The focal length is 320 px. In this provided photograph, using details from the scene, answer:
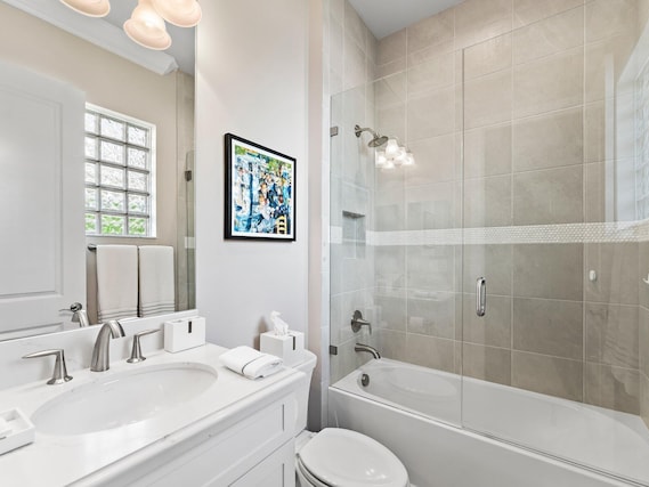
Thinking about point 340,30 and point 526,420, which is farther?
point 340,30

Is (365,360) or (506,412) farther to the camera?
(365,360)

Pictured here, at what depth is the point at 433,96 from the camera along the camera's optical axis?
2123 millimetres

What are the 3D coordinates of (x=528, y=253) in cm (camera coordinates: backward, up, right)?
(-190, -6, 118)

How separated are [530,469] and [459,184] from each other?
149 centimetres

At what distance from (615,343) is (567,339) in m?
0.20

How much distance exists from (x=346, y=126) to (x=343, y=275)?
980 mm

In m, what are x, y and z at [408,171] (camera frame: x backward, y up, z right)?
(-2.18, 0.49, 0.56)

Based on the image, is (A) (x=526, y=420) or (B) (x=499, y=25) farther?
(B) (x=499, y=25)

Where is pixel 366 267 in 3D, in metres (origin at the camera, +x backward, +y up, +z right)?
(-2.22, -0.17, 0.29)

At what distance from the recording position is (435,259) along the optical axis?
209 cm

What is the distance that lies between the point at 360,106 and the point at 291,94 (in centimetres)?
57

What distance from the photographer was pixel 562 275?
1.81 meters

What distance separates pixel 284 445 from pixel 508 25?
2.68m

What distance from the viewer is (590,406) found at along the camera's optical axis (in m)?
1.71

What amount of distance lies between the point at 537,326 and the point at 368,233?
1.13 meters

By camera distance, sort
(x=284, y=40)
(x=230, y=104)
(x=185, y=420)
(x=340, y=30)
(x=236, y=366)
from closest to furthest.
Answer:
1. (x=185, y=420)
2. (x=236, y=366)
3. (x=230, y=104)
4. (x=284, y=40)
5. (x=340, y=30)

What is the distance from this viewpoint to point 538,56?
1912 mm

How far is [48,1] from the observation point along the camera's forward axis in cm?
84

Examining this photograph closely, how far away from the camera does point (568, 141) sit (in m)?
1.81

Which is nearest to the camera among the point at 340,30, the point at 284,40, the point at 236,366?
the point at 236,366

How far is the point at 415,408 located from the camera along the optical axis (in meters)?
1.75

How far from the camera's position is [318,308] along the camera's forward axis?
192cm
